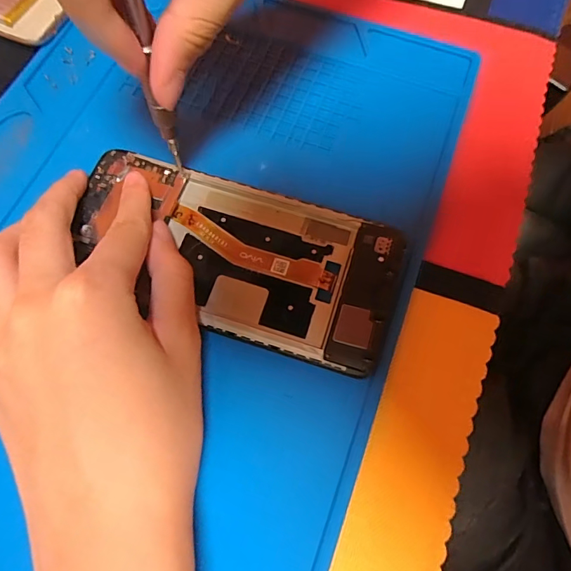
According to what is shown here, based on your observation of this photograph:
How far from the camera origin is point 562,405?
0.33m

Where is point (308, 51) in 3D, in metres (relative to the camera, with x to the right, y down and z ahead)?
(0.013, -0.132, 0.241)

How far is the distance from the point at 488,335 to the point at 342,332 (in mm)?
67

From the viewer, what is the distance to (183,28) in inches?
5.39

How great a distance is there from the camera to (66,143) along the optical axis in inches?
8.49

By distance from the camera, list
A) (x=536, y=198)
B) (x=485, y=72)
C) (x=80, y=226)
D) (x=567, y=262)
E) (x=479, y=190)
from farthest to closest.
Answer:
1. (x=536, y=198)
2. (x=567, y=262)
3. (x=485, y=72)
4. (x=479, y=190)
5. (x=80, y=226)

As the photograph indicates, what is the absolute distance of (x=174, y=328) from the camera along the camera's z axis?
0.15 m

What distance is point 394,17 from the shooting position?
0.25 m

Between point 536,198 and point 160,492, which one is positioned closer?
point 160,492

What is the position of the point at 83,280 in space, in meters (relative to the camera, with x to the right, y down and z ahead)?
(-0.063, -0.002, 0.133)

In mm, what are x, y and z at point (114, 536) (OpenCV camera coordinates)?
(-49, 72, 123)

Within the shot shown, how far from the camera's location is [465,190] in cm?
21.5

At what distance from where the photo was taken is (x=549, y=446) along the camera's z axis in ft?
1.06

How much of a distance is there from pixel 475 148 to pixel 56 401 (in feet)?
0.72

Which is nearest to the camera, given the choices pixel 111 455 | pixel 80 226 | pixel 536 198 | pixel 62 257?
pixel 111 455

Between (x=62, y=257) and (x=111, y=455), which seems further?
(x=62, y=257)

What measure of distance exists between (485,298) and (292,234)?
0.09 m

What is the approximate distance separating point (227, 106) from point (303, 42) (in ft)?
0.20

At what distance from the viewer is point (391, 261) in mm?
189

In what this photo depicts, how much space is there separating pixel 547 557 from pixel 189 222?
13.87 inches

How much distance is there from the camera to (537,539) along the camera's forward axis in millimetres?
317

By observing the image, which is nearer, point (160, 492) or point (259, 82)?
point (160, 492)
